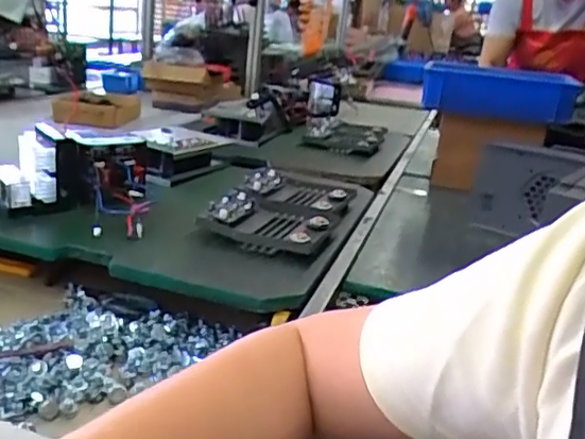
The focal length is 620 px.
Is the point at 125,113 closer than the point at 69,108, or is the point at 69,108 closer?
the point at 69,108

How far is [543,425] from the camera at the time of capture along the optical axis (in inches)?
10.40

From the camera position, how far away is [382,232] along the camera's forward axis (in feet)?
3.460

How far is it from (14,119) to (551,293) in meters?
1.807

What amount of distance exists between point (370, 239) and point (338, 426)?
2.058 feet

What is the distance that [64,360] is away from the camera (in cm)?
67.0

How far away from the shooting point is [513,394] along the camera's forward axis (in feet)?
0.931

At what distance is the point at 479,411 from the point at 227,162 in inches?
42.10

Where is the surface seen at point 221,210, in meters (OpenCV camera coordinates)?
(-0.106, -0.013, 0.915)

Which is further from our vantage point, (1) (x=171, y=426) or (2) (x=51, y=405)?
(2) (x=51, y=405)

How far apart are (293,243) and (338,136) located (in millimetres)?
872

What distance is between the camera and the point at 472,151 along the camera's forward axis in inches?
51.49

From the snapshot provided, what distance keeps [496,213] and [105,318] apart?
28.71 inches

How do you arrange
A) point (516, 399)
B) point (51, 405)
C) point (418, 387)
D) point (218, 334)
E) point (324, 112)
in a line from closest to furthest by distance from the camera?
1. point (516, 399)
2. point (418, 387)
3. point (51, 405)
4. point (218, 334)
5. point (324, 112)

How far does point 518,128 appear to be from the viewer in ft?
4.268

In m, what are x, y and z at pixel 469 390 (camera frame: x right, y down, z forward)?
(0.084, 0.081, 0.298)

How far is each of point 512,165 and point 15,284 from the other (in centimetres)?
81.0

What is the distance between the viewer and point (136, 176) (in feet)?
3.294

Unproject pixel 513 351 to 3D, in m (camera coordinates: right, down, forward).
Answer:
(0.098, 0.058, 0.281)

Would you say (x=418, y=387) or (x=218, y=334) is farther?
(x=218, y=334)

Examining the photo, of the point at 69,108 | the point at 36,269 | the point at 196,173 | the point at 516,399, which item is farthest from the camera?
the point at 69,108

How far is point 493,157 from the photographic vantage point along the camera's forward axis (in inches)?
41.32

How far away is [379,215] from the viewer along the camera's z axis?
113.4 cm
